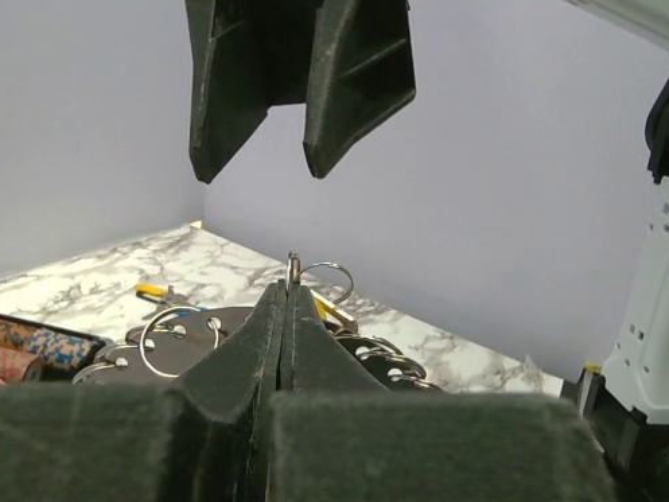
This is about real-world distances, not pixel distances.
Straight-line distance, the spot at [629, 376] to the spot at [584, 58]: 44.3 cm.
The spot at [661, 37] has a depth from the camera of 32.8 cm.
The spot at [567, 373] is more remote from the camera than the spot at [629, 376] by 36.9 cm.
When the spot at [265, 166] and the spot at [442, 160] are compared by camera distance, the farther is the spot at [265, 166].
From where the picture was taken, the spot at [584, 58] is about 69.0 cm away.
The spot at [540, 222] has a depth from the camera of 76.9 cm.
